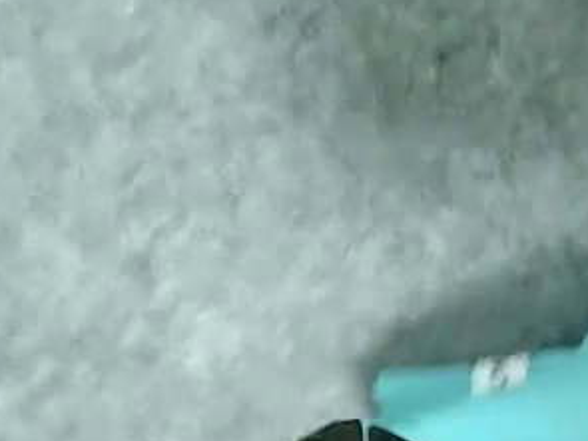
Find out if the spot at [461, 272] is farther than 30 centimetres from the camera no
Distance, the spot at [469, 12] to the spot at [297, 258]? It's about 5.6 centimetres.
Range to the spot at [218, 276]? It's roughly 18.0 centimetres from the lens.
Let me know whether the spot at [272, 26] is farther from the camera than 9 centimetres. yes
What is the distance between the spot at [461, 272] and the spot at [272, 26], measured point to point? Somewhere around 5.7 centimetres.
